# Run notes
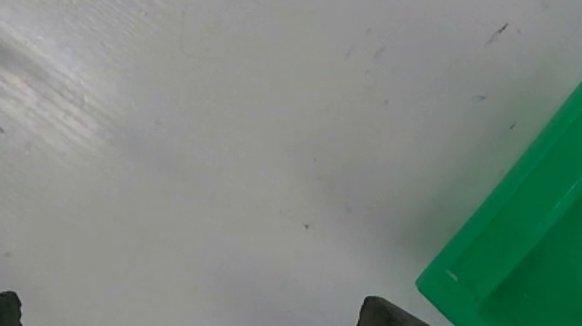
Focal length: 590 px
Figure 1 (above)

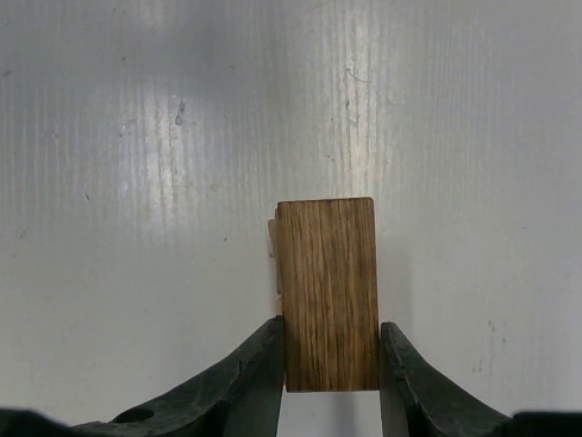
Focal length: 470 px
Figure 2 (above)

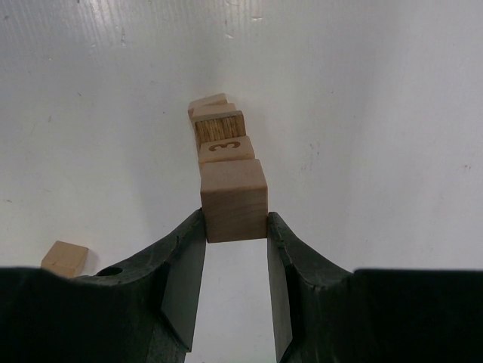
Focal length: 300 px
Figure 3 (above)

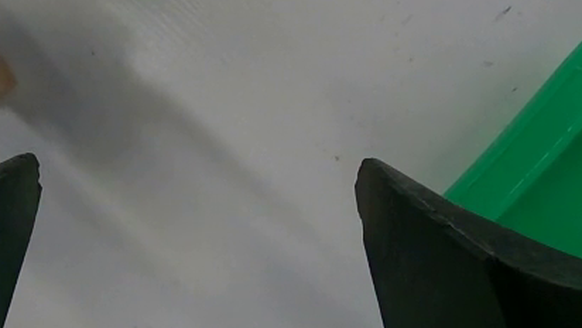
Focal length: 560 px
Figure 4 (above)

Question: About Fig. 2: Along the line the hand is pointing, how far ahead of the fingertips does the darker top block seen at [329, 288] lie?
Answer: 0.7 cm.

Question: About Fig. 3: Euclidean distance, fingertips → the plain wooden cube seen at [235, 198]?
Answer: 1.5 cm.

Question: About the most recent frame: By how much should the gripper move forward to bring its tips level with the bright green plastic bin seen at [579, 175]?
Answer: 8.4 cm.

